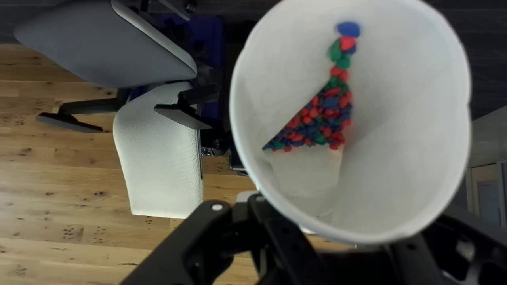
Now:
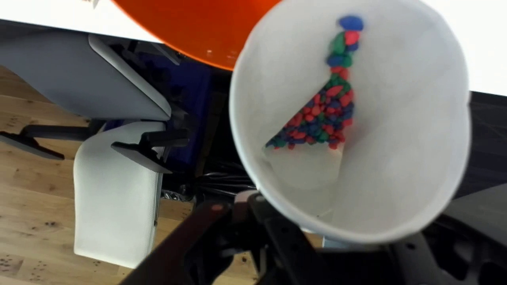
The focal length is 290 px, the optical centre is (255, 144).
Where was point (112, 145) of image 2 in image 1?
[155, 107]
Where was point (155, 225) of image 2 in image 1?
[202, 178]
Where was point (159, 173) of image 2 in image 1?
[197, 130]
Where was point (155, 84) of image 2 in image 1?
[177, 43]
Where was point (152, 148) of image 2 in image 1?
[190, 105]
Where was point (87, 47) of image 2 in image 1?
[111, 12]
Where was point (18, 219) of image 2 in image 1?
[69, 193]
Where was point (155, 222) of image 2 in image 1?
[201, 176]
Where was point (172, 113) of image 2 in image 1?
[198, 70]
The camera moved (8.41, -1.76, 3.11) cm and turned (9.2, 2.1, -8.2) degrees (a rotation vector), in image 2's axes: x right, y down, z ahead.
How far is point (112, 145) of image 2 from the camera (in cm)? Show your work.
Same point in image 1: (155, 107)
Lens distortion: small
Corrected for the turn = (155, 107) rotated by (-9.2, -2.1, 8.2) degrees = (147, 139)
Disparity in x = 147 - 112 = 35 px
Pixels from centre = 147 - 255 = -108 px
Depth = (focal length · move right - pixels from centre · move ahead) / disparity = (290 · 8.41 - (-108) · 3.11) / 35 = (2438.9 - (-335.88)) / 35 = 2774.78 / 35 = 79.3 cm
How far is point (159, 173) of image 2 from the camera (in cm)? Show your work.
Same point in image 1: (197, 130)
Lens distortion: small
Corrected for the turn = (197, 130) rotated by (-9.2, -2.1, 8.2) degrees = (185, 168)
Disparity in x = 185 - 159 = 26 px
Pixels from centre = 185 - 255 = -70 px
Depth = (focal length · move right - pixels from centre · move ahead) / disparity = (290 · 8.41 - (-70) · 3.11) / 26 = (2438.9 - (-217.7)) / 26 = 2656.6 / 26 = 102.2 cm
